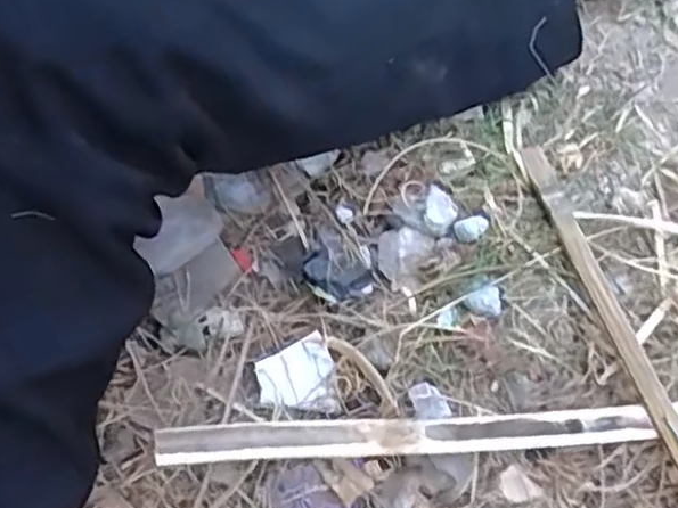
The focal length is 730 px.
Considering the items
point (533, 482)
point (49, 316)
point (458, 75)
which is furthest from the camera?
point (458, 75)

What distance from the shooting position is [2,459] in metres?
0.334

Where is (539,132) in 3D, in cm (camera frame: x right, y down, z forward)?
(14.0, -8.4, 50.9)

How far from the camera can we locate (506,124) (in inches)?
20.10

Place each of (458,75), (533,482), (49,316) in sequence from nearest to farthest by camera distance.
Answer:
(49,316) < (533,482) < (458,75)

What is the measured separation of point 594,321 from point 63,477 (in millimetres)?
323

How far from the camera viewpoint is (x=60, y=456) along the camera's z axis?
35.6 cm

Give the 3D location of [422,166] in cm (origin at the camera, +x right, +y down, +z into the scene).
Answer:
(5.6, -5.9, 49.2)

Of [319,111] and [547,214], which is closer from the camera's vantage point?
[319,111]

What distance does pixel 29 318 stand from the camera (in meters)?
0.347

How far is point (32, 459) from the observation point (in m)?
0.343

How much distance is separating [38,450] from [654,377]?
34.3cm

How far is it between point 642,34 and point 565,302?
22.3 cm

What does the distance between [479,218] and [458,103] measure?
83 mm

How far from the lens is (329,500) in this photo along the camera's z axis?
43.6cm

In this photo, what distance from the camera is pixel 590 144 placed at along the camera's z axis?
505mm

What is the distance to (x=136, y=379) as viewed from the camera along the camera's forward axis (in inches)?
18.66

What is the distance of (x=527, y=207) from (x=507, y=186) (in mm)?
19

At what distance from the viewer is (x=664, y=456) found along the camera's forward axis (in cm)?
42.5

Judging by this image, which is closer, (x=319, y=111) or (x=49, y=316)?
(x=49, y=316)

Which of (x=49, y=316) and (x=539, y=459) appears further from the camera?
(x=539, y=459)

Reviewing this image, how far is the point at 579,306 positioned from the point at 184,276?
0.261m

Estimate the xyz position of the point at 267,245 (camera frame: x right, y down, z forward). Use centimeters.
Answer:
(-5.0, -0.6, 51.5)
